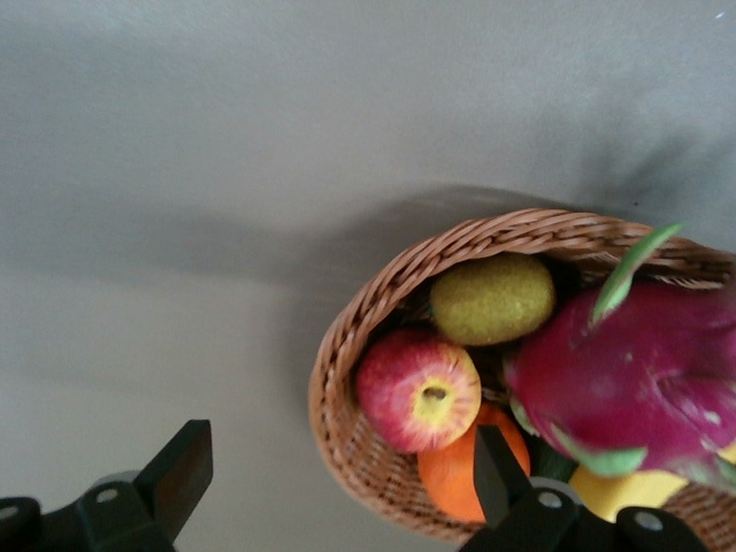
Query: Scanning the photo from its right edge to its left, does the centre come before or after the dragon fruit at (625, 382)?
Result: After.
Query: If the dragon fruit at (625, 382) tows the apple at (418, 380) behind it, which way is the pair heading in the image, left or right?
Result: Right.
